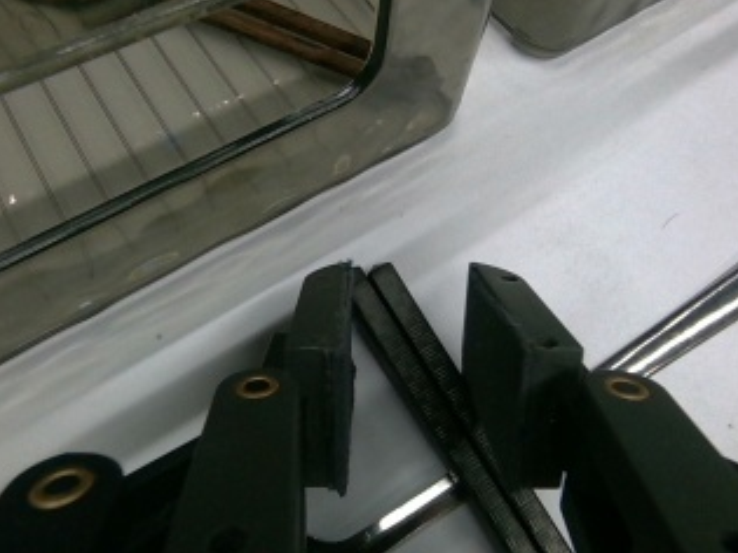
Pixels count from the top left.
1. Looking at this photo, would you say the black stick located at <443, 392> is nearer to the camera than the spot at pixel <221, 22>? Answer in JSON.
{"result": true}
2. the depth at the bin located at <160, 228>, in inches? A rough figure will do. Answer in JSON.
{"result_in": 4}
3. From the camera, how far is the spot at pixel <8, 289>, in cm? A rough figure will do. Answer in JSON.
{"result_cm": 9}
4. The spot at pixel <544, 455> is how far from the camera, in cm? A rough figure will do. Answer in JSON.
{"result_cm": 7}
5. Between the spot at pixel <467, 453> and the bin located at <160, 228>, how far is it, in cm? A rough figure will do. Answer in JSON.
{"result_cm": 7}
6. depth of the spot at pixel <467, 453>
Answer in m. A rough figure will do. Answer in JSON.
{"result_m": 0.10}
